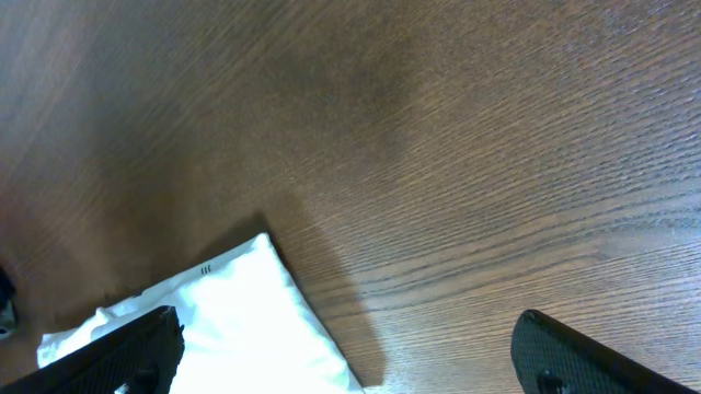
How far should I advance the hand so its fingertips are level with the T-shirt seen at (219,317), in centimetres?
14.4 cm
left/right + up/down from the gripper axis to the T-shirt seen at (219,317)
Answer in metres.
Left: 0.103 m / down: 0.135 m
